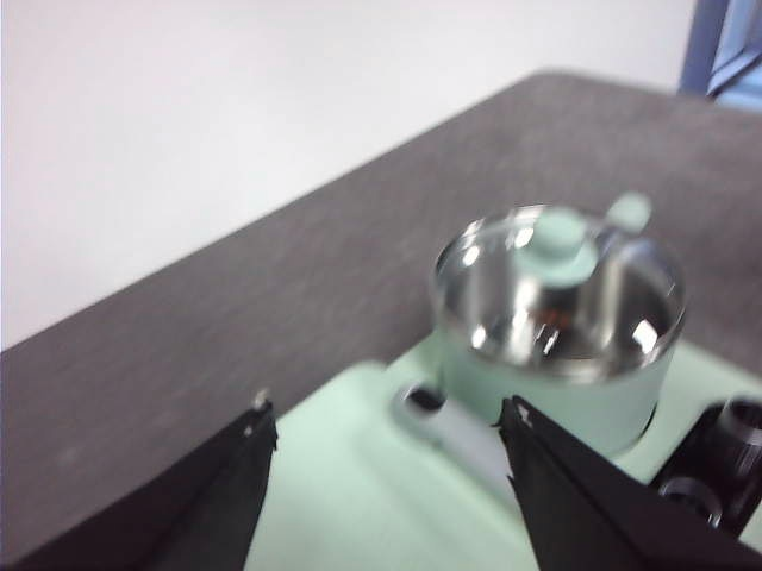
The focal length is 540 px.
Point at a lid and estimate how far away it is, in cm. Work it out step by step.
Location: (549, 267)
Endpoints: (435, 310), (681, 279)
Size in the image = sqrt((681 - 435)^2 + (310 - 279)^2) = 248 px
True size: about 15.4 cm
Distance from the camera = focal length * true size / size in the image = 540 * 15.4 / 248 = 33.5 cm
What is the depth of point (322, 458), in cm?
33.8
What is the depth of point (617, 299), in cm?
38.0
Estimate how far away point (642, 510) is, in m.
0.076
